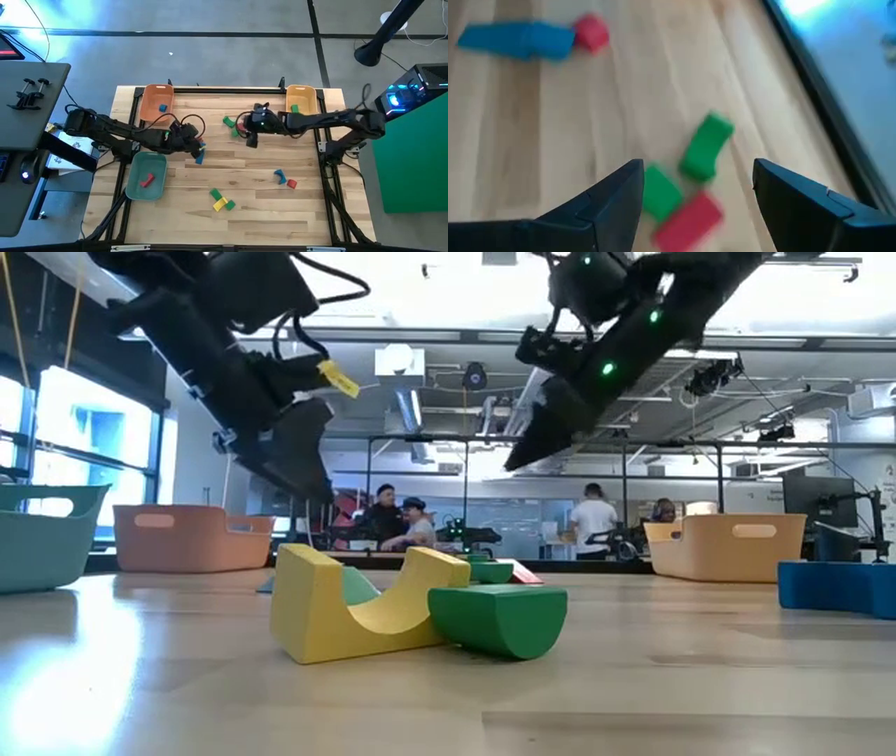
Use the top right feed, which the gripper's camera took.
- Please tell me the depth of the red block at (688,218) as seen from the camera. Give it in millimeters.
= 205
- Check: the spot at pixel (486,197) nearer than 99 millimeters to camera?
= no
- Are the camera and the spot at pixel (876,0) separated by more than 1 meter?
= yes
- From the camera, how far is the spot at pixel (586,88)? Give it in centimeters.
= 25.3
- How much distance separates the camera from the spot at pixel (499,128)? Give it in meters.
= 0.213
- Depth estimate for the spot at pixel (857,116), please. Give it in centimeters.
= 171.8
